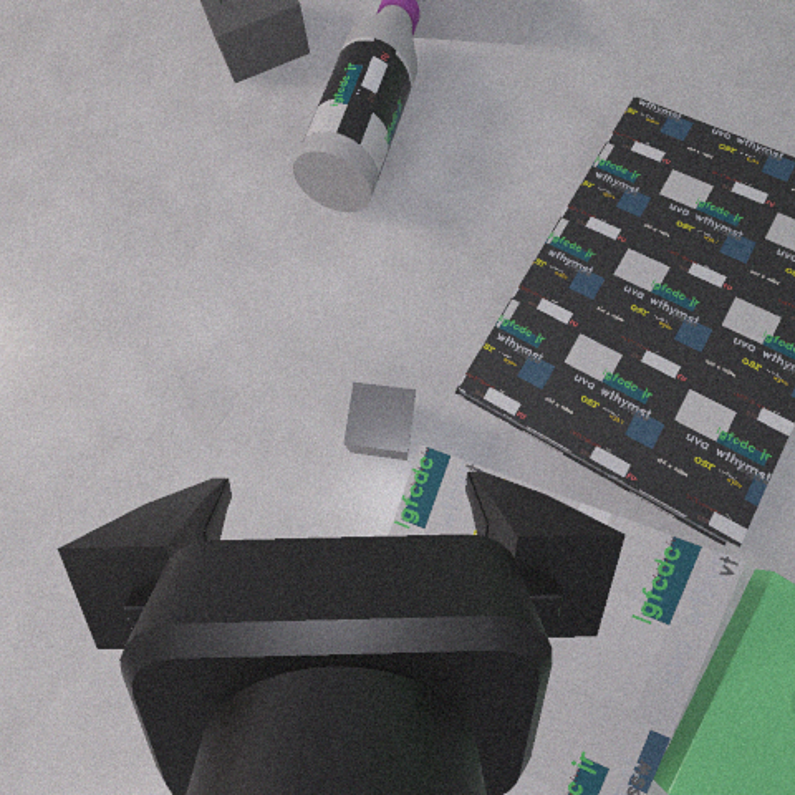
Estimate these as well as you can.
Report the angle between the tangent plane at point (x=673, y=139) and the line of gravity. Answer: 90°
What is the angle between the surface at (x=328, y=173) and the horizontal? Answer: 90°
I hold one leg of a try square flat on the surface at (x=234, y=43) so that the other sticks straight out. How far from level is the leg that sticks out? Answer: 0°
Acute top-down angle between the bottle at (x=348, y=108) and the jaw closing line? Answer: 71°
